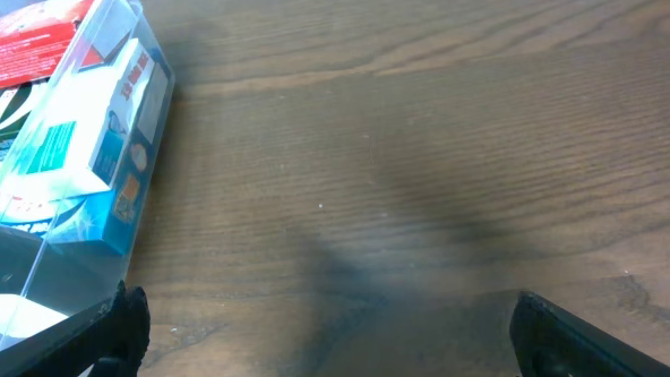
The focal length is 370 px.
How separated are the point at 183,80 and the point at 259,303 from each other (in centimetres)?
21.6

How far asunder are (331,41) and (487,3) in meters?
0.146

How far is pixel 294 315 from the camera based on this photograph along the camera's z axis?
0.198 metres

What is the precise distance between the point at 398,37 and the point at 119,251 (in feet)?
0.886

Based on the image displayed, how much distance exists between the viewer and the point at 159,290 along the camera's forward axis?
21.4 centimetres

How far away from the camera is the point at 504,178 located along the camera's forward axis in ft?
0.755

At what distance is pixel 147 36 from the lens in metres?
0.276

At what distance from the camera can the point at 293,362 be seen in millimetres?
185

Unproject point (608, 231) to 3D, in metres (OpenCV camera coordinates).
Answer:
(0.151, 0.024, 0.204)

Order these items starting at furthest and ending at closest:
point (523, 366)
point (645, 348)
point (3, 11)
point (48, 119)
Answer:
1. point (3, 11)
2. point (48, 119)
3. point (645, 348)
4. point (523, 366)

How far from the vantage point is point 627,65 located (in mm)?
270

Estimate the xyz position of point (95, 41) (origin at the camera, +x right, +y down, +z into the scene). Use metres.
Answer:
(-0.152, -0.094, 0.228)

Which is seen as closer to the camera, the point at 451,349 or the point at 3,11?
the point at 451,349

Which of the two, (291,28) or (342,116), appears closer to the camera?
(342,116)

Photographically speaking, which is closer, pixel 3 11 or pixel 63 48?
pixel 63 48

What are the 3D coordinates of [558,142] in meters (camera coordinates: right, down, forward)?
(0.146, -0.030, 0.240)

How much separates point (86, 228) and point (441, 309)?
201 mm

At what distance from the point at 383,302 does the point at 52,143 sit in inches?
8.15

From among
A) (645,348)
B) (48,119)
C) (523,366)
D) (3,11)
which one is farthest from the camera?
(3,11)

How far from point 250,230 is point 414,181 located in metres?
0.108

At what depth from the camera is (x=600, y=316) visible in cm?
18.1

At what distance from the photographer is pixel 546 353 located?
8.1 cm

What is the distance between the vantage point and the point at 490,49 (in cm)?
29.7
